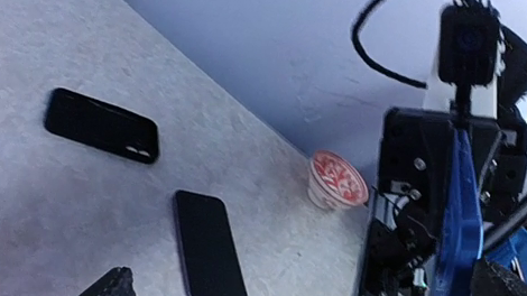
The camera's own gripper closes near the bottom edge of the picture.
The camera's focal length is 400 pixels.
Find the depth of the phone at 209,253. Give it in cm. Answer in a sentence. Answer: In camera coordinates, the phone at 209,253 has a depth of 40.6 cm.
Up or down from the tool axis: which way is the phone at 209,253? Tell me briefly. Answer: The gripper should go down.
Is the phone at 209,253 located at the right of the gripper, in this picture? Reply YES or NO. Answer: NO
